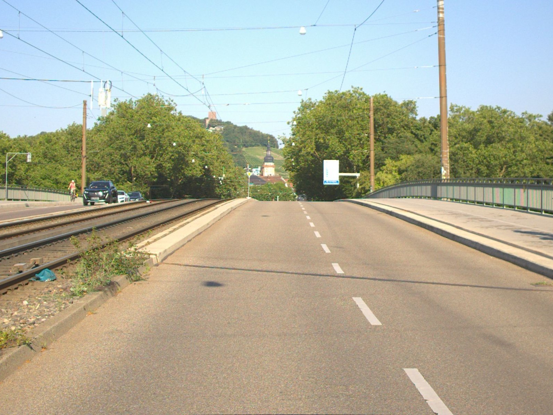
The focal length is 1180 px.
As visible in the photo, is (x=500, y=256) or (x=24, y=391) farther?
(x=500, y=256)

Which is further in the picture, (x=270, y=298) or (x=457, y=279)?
(x=457, y=279)

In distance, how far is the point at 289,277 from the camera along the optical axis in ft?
62.8

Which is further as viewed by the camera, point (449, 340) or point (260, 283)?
point (260, 283)

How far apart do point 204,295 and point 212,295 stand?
11 centimetres

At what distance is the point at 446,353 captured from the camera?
10.8 meters

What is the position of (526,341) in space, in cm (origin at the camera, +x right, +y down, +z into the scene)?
(247, 132, 1172)

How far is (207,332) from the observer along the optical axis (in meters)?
12.2

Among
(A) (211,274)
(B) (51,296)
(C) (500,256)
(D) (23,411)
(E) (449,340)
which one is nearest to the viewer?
(D) (23,411)

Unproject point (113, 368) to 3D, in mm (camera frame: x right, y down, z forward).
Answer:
(-1359, 1335, 9896)

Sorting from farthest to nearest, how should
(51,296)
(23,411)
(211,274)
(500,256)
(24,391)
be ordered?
(500,256)
(211,274)
(51,296)
(24,391)
(23,411)

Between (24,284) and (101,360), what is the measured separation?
649 centimetres

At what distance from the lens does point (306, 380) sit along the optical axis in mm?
9395

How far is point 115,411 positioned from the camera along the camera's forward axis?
801cm

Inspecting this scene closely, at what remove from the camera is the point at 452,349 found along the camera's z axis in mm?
11238

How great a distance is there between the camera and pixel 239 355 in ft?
35.1

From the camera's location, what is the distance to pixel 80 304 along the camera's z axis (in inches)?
548

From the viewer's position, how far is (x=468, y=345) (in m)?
11.5

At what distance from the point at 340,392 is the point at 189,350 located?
8.19 ft

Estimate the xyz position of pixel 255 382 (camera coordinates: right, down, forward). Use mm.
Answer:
(-167, 1354, 9251)

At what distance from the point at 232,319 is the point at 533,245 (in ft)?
40.1

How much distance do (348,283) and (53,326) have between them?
24.1ft

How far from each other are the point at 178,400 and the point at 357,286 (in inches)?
364
